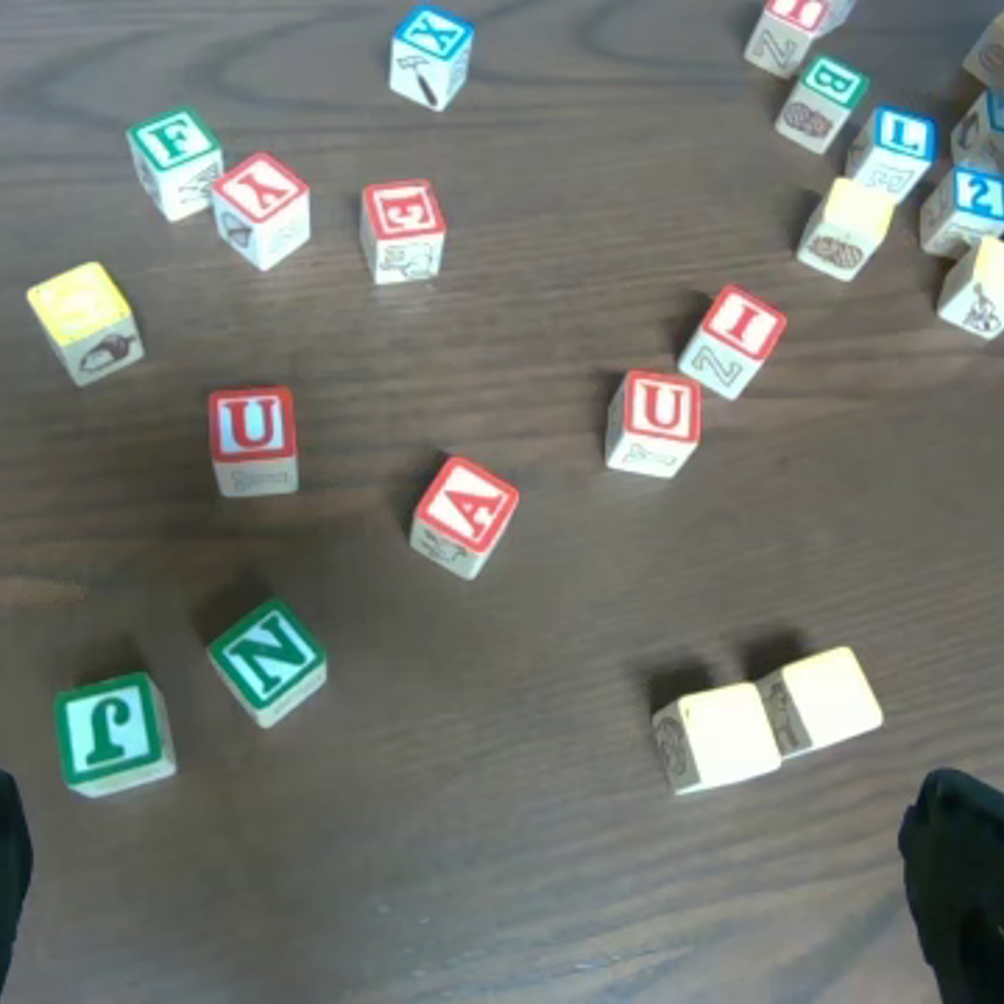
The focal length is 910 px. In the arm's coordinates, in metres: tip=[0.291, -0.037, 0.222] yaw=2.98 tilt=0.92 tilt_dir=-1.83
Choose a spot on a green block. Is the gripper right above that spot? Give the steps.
Green block: pixel (269, 656)
Where the gripper would land: (363, 907)
Offset right in the image: about -0.036 m
Offset up in the image: about 0.074 m
Image right, in the arm's axes = (cos(yaw), sin(yaw)) = (cos(2.98), sin(2.98)) = (-0.987, 0.161)
Image up, in the arm's axes = (-sin(yaw), cos(yaw)) = (-0.161, -0.987)
Move = offset right * image right + offset up * image up = -0.036 * (-0.987, 0.161) + 0.074 * (-0.161, -0.987) = (0.024, -0.079) m
New position = tip + move = (0.291, -0.037) + (0.024, -0.079) = (0.315, -0.116) m
Distance to move = sqrt(0.024^2 + (-0.079)^2) = 0.083 m
Lined up (within 0.02 m)? 0.083 >= 0.02, so no
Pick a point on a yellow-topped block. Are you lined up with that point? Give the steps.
Yellow-topped block: pixel (76, 302)
Where the gripper would land: (363, 907)
Offset right in the image: about -0.123 m
Offset up in the image: about 0.208 m
Image right, in the arm's axes = (cos(yaw), sin(yaw)) = (cos(2.98), sin(2.98)) = (-0.987, 0.161)
Image up, in the arm's axes = (-sin(yaw), cos(yaw)) = (-0.161, -0.987)
Move = offset right * image right + offset up * image up = -0.123 * (-0.987, 0.161) + 0.208 * (-0.161, -0.987) = (0.088, -0.225) m
New position = tip + move = (0.291, -0.037) + (0.088, -0.225) = (0.379, -0.262) m
Distance to move = sqrt(0.088^2 + (-0.225)^2) = 0.242 m
Lined up (within 0.02 m)? 0.242 >= 0.02, so no
